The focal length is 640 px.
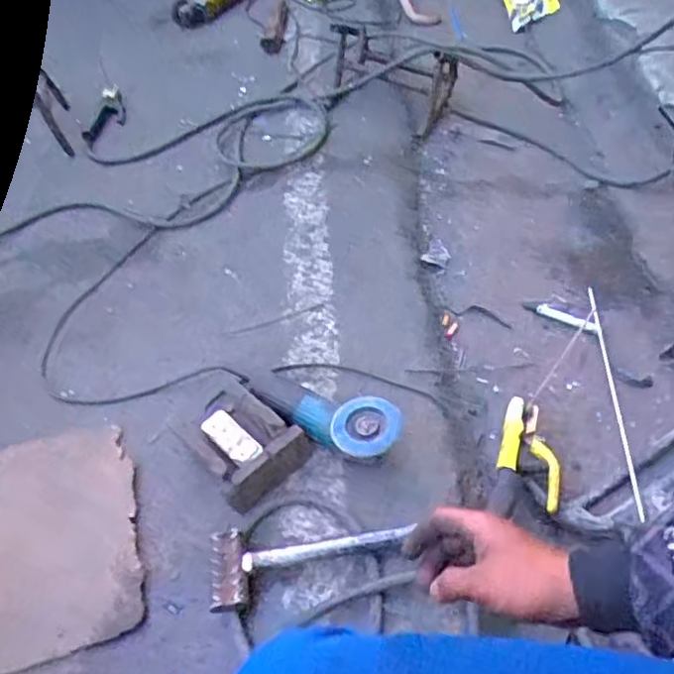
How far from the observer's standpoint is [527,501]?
0.862 meters

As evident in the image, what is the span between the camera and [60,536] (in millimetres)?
902

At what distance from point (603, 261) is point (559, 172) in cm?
23.5

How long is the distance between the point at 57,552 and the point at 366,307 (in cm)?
60.0

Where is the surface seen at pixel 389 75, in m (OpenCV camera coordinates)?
(0.114, -0.572, 1.404)

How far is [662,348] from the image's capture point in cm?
100.1

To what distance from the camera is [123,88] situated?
154.8 centimetres

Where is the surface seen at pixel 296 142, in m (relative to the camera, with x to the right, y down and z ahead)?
(-0.086, -0.417, 1.374)

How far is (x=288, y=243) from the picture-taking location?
1.218m

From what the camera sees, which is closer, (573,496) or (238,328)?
(573,496)

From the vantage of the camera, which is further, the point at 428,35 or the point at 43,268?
the point at 428,35

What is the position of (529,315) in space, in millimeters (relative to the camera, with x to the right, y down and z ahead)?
(333, -37, 1108)

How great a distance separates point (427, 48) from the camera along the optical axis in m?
1.406

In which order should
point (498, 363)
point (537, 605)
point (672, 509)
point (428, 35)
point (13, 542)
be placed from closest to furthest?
point (537, 605), point (672, 509), point (13, 542), point (498, 363), point (428, 35)

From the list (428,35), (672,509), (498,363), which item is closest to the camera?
(672,509)

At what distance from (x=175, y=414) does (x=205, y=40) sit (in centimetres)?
106.8

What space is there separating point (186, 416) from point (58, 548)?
0.249m

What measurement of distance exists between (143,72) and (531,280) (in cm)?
107.0

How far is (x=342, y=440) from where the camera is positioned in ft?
2.756

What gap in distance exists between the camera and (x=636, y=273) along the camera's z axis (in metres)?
1.114

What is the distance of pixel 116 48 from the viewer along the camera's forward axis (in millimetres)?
1586

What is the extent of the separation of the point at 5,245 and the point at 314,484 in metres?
0.820

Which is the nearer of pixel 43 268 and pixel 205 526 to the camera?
pixel 205 526
